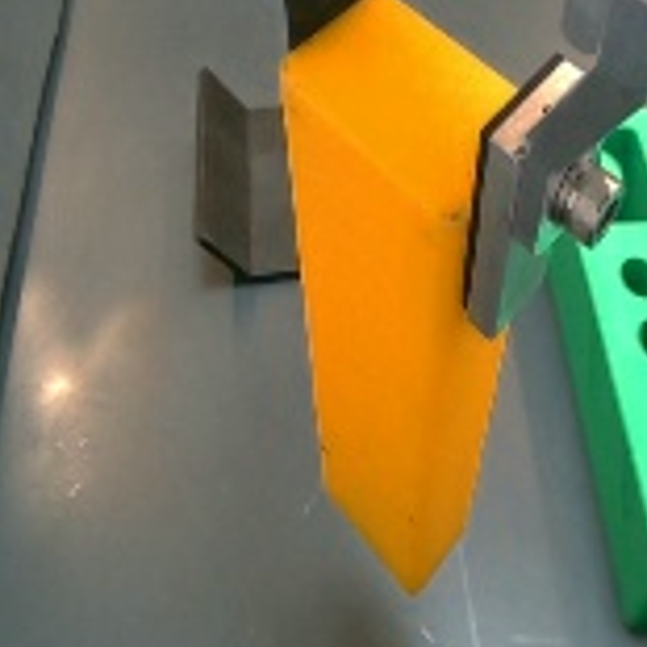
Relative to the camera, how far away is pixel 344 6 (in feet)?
0.506

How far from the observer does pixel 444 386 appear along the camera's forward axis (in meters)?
0.166

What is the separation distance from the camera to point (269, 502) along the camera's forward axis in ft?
1.131

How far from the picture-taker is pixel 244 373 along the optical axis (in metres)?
0.382

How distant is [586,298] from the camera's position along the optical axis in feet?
1.125

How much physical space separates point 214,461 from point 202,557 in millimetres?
41

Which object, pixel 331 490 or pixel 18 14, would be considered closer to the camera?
pixel 331 490

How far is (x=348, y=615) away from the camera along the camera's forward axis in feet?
1.036

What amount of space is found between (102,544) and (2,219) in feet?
0.595

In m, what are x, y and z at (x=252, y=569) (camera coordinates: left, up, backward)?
(0.035, -0.092, -0.328)

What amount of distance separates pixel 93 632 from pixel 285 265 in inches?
7.35

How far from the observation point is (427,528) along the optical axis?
0.725 ft

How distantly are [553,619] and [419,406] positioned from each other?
18.6 centimetres

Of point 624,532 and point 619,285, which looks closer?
point 624,532

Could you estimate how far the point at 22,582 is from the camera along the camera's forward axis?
1.088 ft

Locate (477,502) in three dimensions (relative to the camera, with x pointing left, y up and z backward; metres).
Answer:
(-0.082, -0.071, -0.339)

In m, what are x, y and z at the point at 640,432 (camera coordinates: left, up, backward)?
(-0.151, -0.039, -0.297)

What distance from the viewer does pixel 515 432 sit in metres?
0.357

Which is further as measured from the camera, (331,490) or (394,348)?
(331,490)

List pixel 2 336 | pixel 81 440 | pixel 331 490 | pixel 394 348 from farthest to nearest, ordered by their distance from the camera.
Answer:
pixel 2 336, pixel 81 440, pixel 331 490, pixel 394 348

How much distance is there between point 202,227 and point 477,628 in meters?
0.224

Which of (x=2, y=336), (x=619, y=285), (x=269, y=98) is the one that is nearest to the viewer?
(x=619, y=285)

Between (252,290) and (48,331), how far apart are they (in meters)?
0.122
